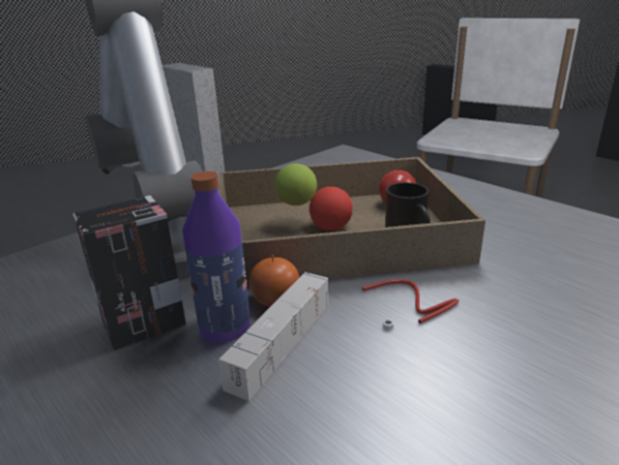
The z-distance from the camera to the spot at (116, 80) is 29.1 inches.
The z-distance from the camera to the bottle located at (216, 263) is 22.5 inches.
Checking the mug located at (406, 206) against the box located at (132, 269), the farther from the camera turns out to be the mug.
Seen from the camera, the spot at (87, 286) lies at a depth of 29.5 inches.
